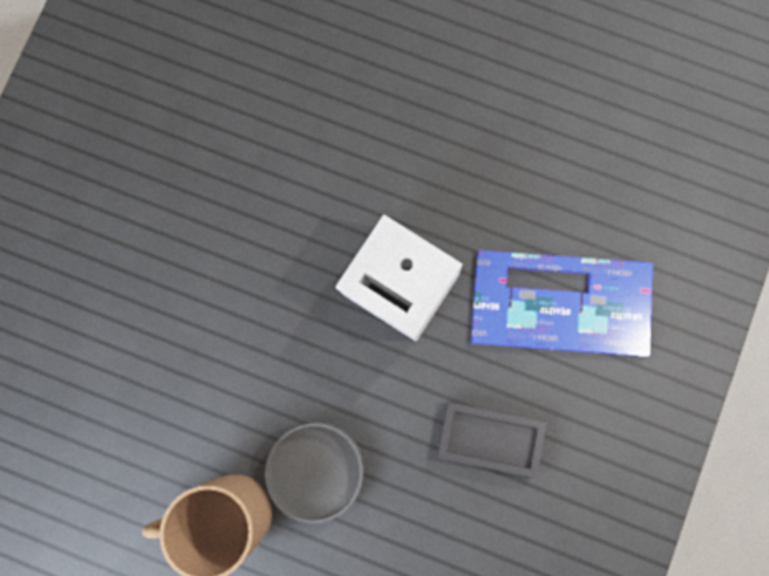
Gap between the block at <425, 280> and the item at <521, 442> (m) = 0.072
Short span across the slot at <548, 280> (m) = 0.023
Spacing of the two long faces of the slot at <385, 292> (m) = 0.012
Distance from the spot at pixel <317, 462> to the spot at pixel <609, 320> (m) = 0.337
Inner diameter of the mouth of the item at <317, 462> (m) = 0.093
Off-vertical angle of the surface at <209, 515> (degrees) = 90
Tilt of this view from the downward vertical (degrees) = 8
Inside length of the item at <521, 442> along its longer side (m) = 0.087
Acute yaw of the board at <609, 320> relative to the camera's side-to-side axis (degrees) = 5
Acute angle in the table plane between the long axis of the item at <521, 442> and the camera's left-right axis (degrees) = 12
